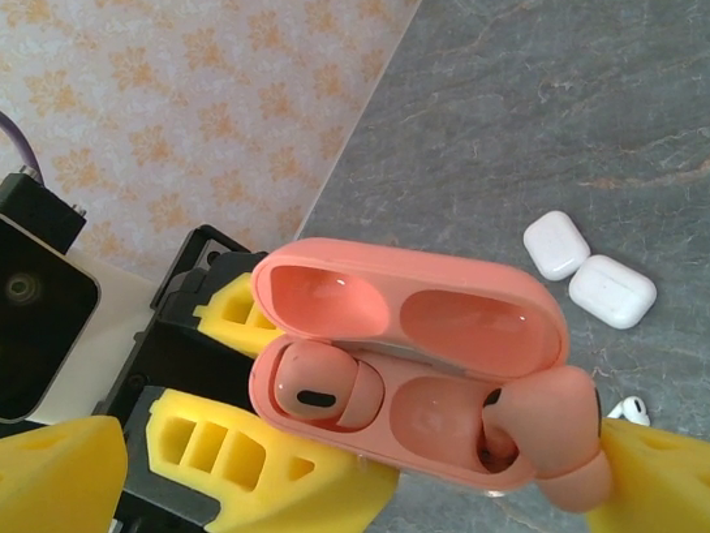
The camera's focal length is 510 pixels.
**Depth of the surface at (409, 499) from the viewer? Roughly is fine. Tell me briefly.**
Estimated at 47 cm.

**What's the camera depth reading for the surface at (192, 48)? Roughly is fine. Tell me briefly.**
About 64 cm.

**What's the depth of the surface at (189, 415) in this frame? Roughly is fine. Tell me briefly.**
About 13 cm from the camera.

**How far into the scene is the surface at (356, 198), counting from the camera? Roughly is fine. Tell me briefly.**
About 67 cm from the camera.

**Would the surface at (532, 447) be farther from the viewpoint than the surface at (657, 308)? Return a boolean.**
false

